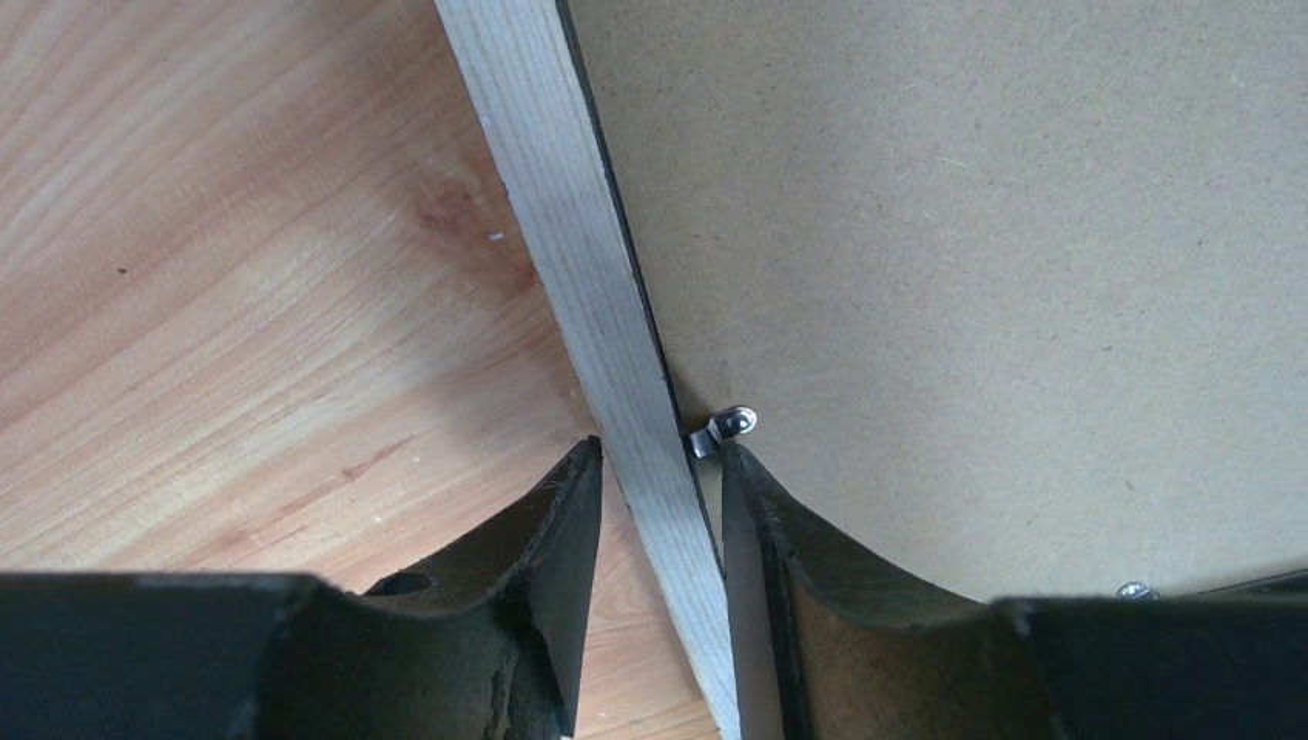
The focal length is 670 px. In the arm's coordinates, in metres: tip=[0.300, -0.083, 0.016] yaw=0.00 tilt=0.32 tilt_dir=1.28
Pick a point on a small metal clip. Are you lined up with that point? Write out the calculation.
Small metal clip: pixel (733, 423)
Spot straight below the gripper: (659, 454)
Error right in the image ≈ 0.017 m
Error up in the image ≈ 0.006 m
Image right, in the arm's axes = (cos(yaw), sin(yaw)) = (cos(0.00), sin(0.00)) = (1.000, 0.000)
Image up, in the arm's axes = (-sin(yaw), cos(yaw)) = (0.000, 1.000)
Move = error right × image right + error up × image up = 0.017 × (1.000, 0.000) + 0.006 × (0.000, 1.000) = (0.017, 0.006) m
New position = tip + move = (0.300, -0.083) + (0.017, 0.006) = (0.317, -0.077) m
Length of the move = √(0.017² + 0.006²) = 0.018 m
Lined up (within 0.02 m)? 0.018 < 0.02, so yes
